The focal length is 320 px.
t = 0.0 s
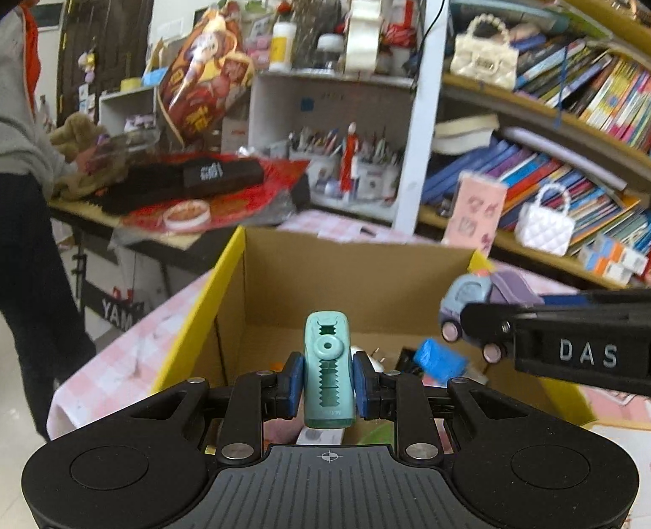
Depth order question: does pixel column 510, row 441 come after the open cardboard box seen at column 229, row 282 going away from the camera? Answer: No
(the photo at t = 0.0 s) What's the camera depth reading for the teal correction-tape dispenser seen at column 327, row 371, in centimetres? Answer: 12.9
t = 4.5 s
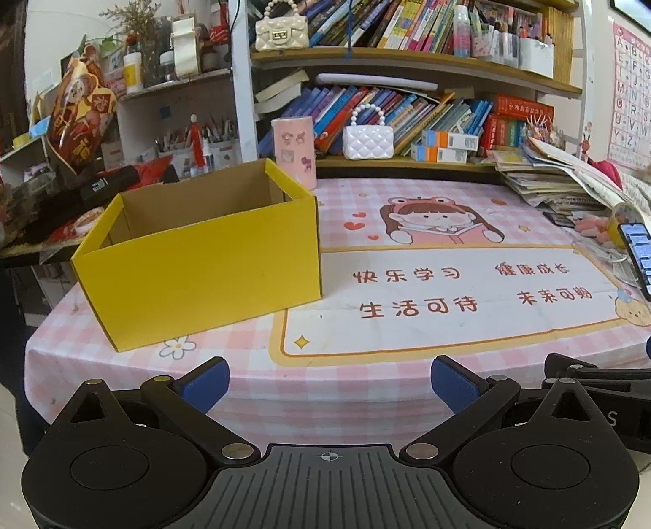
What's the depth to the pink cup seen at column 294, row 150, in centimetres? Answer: 62.6
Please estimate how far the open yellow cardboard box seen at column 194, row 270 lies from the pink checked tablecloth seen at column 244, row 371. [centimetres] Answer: 10.3
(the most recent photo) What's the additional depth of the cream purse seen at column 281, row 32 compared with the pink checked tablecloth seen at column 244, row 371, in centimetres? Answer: 32.0
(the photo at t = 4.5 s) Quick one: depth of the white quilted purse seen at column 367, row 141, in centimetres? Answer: 73.9
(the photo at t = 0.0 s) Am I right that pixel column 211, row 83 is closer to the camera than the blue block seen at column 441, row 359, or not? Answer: No
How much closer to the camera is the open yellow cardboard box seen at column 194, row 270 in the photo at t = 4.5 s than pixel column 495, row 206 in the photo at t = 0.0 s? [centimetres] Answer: 16.7
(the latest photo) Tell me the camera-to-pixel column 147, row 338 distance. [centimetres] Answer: 28.5
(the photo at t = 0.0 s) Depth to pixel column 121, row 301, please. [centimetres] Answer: 92.5
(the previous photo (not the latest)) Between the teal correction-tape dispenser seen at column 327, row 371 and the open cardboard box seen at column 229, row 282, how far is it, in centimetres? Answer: 14.3
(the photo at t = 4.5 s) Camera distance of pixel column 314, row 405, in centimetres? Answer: 26.5
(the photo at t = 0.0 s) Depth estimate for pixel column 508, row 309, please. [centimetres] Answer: 11.5
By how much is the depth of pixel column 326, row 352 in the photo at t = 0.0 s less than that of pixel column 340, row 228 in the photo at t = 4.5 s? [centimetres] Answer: 37.3
